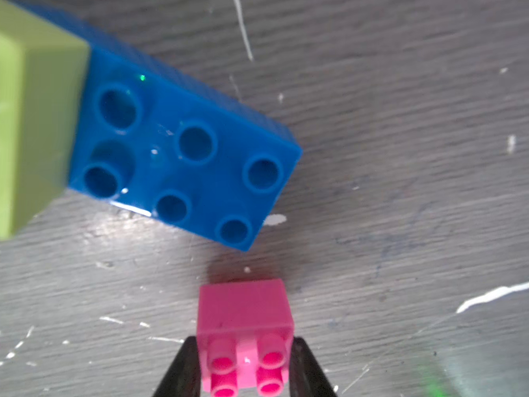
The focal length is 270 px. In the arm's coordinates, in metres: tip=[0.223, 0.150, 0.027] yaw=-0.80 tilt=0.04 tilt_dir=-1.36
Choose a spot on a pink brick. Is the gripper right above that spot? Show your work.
Pink brick: at (243, 312)
Where the gripper would land: (253, 350)
Offset right in the image: about -0.003 m
Offset up in the image: about 0.013 m
Image right, in the arm's axes = (cos(yaw), sin(yaw)) = (cos(-0.80), sin(-0.80)) = (0.697, -0.717)
Image up, in the arm's axes = (-sin(yaw), cos(yaw)) = (0.717, 0.697)
Move = offset right * image right + offset up * image up = -0.003 * (0.697, -0.717) + 0.013 * (0.717, 0.697) = (0.007, 0.011) m
Target = tip + move = (0.223, 0.150) + (0.007, 0.011) = (0.230, 0.161) m
Distance to move = sqrt(0.007^2 + 0.011^2) = 0.013 m
Lined up (within 0.02 m)? 0.013 < 0.02, so yes
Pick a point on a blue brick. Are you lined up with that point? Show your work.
Blue brick: at (182, 152)
Where the gripper would land: (253, 350)
Offset right in the image: about -0.015 m
Offset up in the image: about 0.070 m
Image right, in the arm's axes = (cos(yaw), sin(yaw)) = (cos(-0.80), sin(-0.80)) = (0.697, -0.717)
Image up, in the arm's axes = (-sin(yaw), cos(yaw)) = (0.717, 0.697)
Move = offset right * image right + offset up * image up = -0.015 * (0.697, -0.717) + 0.070 * (0.717, 0.697) = (0.040, 0.060) m
Target = tip + move = (0.223, 0.150) + (0.040, 0.060) = (0.263, 0.210) m
Distance to move = sqrt(0.040^2 + 0.060^2) = 0.072 m
Lined up (within 0.02 m)? 0.072 >= 0.02, so no
